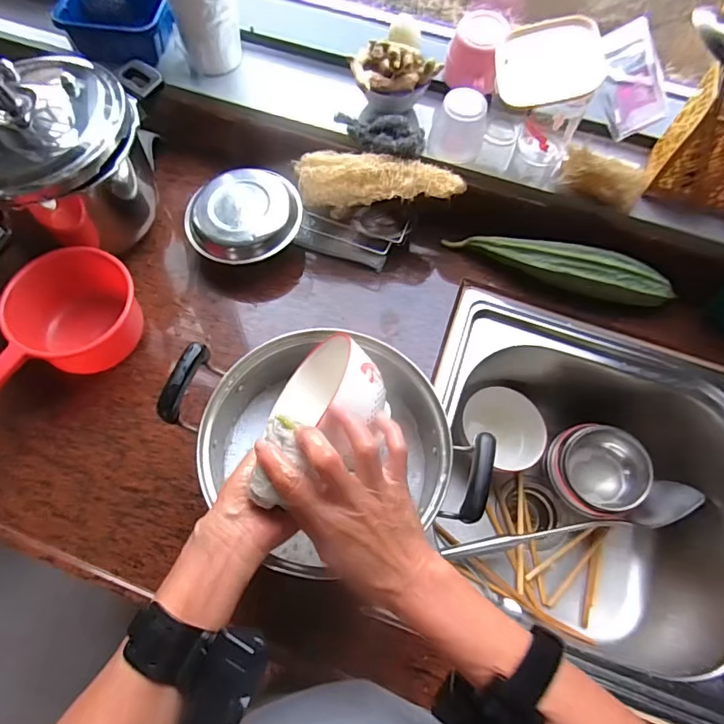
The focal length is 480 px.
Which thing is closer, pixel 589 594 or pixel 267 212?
pixel 267 212

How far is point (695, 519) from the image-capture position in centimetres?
66.6

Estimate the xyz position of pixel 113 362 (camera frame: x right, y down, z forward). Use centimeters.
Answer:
(-30.5, 0.0, 56.9)

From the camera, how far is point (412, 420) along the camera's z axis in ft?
1.67

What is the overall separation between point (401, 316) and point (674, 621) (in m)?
0.53

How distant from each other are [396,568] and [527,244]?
1.532 feet

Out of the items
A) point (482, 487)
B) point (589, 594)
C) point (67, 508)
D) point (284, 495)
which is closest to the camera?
point (284, 495)

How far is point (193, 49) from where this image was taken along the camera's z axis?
0.65 metres

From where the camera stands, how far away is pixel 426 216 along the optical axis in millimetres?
681

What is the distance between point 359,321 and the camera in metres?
0.62

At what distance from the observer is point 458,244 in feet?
2.21

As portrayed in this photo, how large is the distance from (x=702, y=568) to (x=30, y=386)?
0.87 meters

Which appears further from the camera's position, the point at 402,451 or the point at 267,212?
the point at 267,212

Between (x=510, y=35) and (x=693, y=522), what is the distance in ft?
2.21

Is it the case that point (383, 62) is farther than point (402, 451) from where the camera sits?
Yes

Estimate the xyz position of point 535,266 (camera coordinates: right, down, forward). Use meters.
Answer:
(0.221, -0.123, 0.630)

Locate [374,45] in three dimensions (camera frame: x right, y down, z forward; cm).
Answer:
(1.3, -38.7, 59.4)

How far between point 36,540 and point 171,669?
0.29 m

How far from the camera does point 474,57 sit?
609mm

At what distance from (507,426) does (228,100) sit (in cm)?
64.8

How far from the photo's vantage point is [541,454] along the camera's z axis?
0.73 meters

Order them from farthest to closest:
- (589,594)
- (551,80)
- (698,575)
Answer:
(589,594) > (698,575) > (551,80)

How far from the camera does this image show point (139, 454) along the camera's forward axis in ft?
1.73
